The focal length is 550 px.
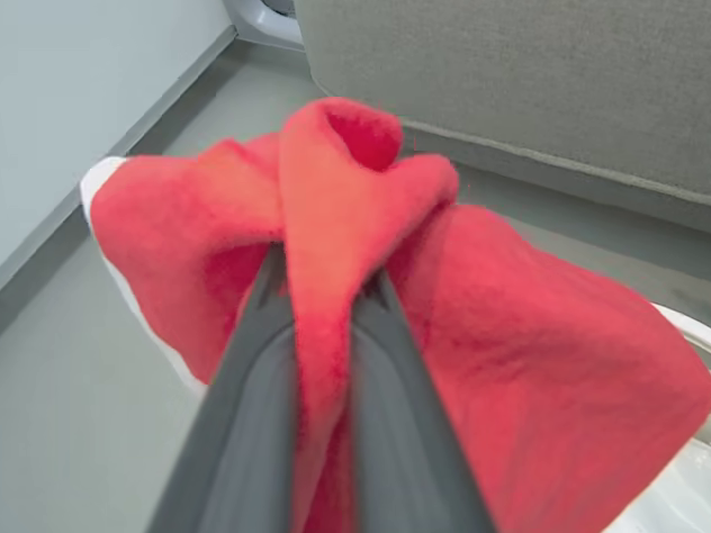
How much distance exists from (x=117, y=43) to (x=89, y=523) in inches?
19.06

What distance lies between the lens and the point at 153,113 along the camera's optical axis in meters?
0.653

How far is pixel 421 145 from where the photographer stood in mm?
530

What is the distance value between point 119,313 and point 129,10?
1.115ft

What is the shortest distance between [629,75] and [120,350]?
517 mm

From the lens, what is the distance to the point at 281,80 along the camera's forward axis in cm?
73.0

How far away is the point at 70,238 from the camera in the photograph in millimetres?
656

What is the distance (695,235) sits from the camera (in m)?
0.526

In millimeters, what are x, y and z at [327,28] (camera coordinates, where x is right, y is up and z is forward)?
(-23, 206, 453)

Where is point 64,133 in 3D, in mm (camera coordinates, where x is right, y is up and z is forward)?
(-315, 143, 556)

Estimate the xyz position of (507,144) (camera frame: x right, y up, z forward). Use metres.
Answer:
(0.129, 0.104, 0.466)

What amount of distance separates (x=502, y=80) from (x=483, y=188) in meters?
0.192

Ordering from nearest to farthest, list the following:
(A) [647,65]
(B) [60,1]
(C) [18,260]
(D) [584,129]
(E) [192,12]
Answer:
(A) [647,65] → (D) [584,129] → (B) [60,1] → (C) [18,260] → (E) [192,12]

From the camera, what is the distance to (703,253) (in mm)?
518

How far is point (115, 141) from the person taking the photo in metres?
0.619

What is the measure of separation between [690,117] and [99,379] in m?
0.557

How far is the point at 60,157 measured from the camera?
0.564m

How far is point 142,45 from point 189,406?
0.408 metres

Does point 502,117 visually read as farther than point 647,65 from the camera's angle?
Yes

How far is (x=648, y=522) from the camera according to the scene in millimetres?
372

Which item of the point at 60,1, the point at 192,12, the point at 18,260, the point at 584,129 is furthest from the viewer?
the point at 192,12

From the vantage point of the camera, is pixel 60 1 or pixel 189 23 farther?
pixel 189 23
